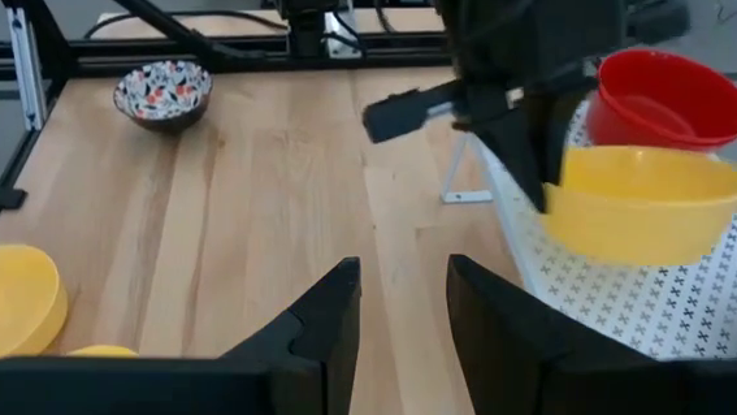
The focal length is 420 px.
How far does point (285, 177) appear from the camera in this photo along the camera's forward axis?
0.517 metres

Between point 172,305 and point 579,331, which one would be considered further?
point 172,305

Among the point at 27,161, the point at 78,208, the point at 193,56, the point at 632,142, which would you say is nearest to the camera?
the point at 632,142

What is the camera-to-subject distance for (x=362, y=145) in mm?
560

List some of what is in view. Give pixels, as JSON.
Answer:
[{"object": "bowl", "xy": [650, 200]}]

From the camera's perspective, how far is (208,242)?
1.492 feet

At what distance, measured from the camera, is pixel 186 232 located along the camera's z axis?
0.461 metres

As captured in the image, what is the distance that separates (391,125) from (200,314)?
292 millimetres

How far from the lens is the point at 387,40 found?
0.685 m

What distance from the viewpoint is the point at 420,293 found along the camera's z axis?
0.433m

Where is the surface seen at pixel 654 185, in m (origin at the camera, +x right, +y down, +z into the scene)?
(0.202, -0.016, 0.299)

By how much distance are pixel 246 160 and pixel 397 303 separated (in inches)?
10.35

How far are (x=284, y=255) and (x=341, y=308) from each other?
0.387 meters

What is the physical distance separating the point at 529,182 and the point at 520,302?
19.4 centimetres

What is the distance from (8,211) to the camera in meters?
0.462

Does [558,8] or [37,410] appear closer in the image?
[37,410]

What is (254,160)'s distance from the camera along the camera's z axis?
53.1 cm

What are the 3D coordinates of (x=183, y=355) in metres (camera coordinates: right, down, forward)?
(-0.168, 0.135, 0.380)
